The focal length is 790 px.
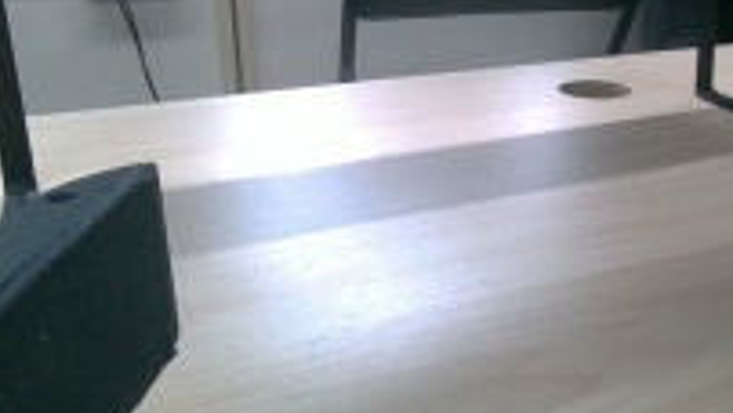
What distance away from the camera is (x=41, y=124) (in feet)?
1.786

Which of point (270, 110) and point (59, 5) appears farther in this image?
point (59, 5)

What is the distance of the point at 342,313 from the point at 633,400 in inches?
4.33

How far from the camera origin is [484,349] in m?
0.271

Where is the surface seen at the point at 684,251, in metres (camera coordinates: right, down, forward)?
(0.138, 0.020, 0.332)

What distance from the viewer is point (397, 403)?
24.7cm

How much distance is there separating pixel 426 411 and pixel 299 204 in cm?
17.9

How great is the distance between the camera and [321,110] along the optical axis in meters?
0.563

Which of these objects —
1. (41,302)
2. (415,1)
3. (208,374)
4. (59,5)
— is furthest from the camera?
(59,5)

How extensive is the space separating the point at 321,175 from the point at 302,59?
127.9cm

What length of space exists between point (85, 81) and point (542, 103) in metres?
1.187

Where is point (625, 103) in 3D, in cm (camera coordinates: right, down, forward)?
(18.7, -7.4, 55.0)

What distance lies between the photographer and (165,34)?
156.4cm

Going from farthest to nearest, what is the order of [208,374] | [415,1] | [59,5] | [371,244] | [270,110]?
1. [59,5]
2. [415,1]
3. [270,110]
4. [371,244]
5. [208,374]

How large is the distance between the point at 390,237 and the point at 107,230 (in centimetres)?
27.9

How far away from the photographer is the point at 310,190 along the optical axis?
1.377 ft

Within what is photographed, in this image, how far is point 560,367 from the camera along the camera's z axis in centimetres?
25.9

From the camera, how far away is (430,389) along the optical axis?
254 mm

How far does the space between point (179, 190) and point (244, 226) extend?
0.066 metres

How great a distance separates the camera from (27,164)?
16.77 inches

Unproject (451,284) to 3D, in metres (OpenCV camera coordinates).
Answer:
(0.035, 0.031, 0.317)

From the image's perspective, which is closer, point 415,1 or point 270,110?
point 270,110
